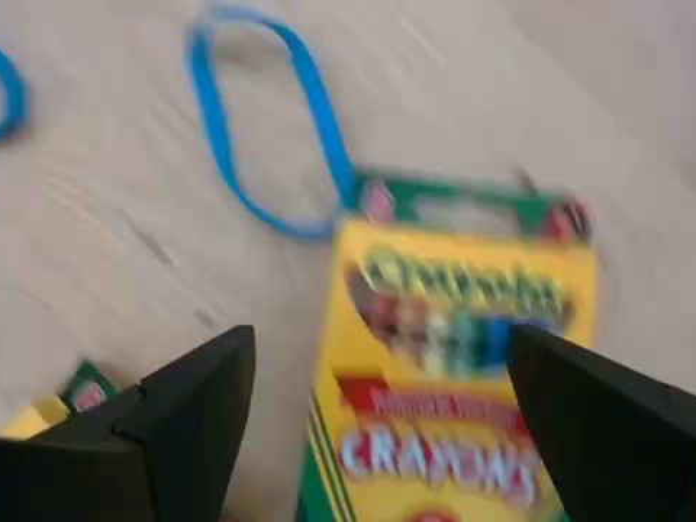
distance from the point at (5, 274) to the yellow-and-green crayon box at (470, 392), in centimetres? 14.2 centimeters
distance from the point at (212, 179) to the point at (273, 132), in centimetres? 2.4 centimeters
distance from the point at (406, 225) to the point at (392, 482), in centimetres? 7.2 centimeters
distance from the point at (187, 152) to the point at (228, 297), in centimetres? 4.7 centimeters
Which one is closer to the lens, the point at (187, 152) or the point at (392, 482), in this image? the point at (392, 482)
the camera and the point at (273, 132) more than 30 centimeters apart? (yes/no) no
So how far away from us is the yellow-and-green crayon box at (470, 392) in this picture, in centimetres? 12.8 centimeters
